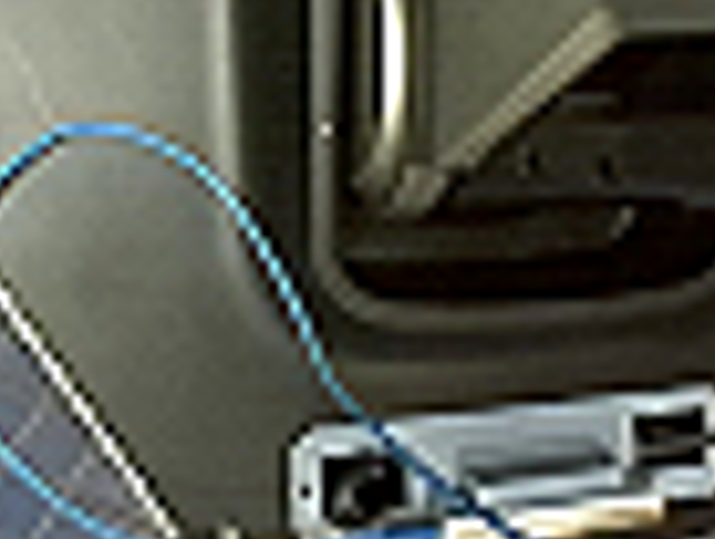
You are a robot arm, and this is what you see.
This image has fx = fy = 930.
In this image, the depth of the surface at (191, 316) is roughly 0.399 m.
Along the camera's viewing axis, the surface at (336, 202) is 0.385 m out.
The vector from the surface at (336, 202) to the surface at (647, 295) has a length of 0.154 m.
